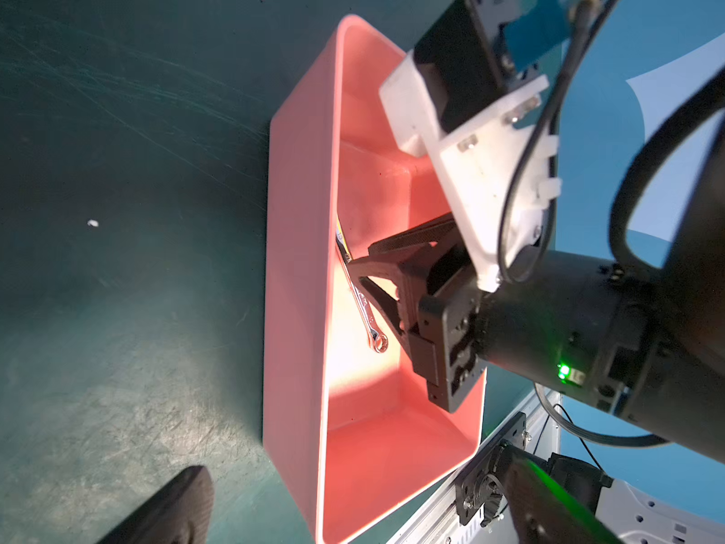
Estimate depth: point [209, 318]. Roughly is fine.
18 cm
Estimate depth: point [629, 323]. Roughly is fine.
11 cm
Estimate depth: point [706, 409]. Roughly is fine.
10 cm
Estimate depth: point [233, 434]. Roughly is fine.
19 cm
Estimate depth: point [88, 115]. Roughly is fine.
14 cm
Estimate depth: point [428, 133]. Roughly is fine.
12 cm
